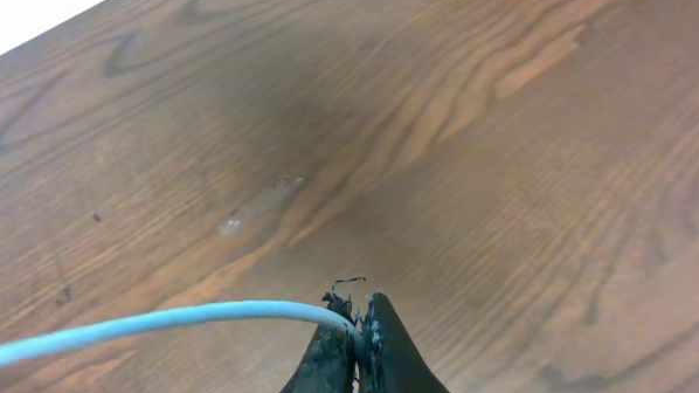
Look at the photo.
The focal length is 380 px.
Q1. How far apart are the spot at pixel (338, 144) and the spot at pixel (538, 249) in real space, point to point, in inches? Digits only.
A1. 7.2

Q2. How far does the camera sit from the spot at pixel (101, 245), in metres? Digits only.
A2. 0.317

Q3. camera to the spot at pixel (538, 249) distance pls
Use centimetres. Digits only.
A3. 29.0

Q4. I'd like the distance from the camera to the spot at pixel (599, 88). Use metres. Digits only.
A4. 0.332

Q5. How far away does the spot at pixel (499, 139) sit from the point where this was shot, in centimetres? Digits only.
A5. 32.2

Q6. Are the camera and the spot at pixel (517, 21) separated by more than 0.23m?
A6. yes

